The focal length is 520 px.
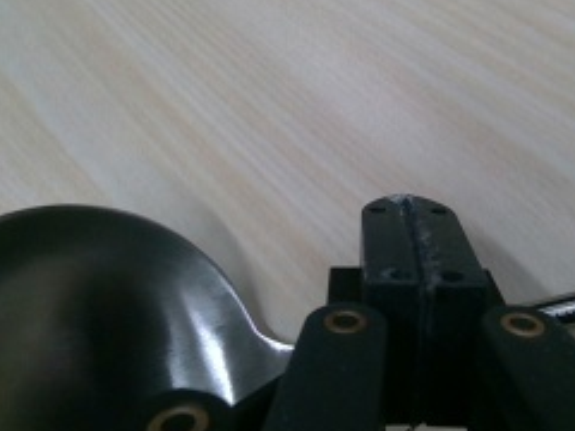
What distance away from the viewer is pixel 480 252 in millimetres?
115

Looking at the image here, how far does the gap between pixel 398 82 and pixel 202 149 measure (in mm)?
55

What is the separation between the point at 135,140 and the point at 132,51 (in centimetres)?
3.1

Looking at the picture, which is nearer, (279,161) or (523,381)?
(523,381)

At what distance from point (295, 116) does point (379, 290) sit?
0.07 m

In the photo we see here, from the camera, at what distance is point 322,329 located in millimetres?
71

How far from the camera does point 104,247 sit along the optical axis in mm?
110

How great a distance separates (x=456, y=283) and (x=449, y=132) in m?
0.06

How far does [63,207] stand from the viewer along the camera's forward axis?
113 mm

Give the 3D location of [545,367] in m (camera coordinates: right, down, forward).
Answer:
(0.031, 0.018, 0.059)

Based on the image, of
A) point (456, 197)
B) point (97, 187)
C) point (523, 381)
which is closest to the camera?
point (523, 381)

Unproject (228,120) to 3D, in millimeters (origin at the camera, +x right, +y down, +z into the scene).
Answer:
(-15, -26, 143)

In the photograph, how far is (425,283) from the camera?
7.6cm

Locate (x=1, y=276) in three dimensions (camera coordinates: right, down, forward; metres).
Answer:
(-0.058, 0.012, 0.114)

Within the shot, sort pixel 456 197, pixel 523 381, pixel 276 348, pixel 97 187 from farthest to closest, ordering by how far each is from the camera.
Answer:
pixel 97 187, pixel 456 197, pixel 276 348, pixel 523 381

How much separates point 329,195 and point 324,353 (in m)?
0.07

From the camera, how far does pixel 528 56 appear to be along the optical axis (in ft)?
0.42

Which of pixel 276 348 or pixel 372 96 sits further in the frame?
pixel 372 96

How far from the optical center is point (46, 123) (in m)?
0.16

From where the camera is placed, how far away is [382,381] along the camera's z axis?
0.196ft

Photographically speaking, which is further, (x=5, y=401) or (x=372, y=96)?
(x=372, y=96)

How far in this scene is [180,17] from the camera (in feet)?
0.53

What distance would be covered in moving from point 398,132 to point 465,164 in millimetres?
19
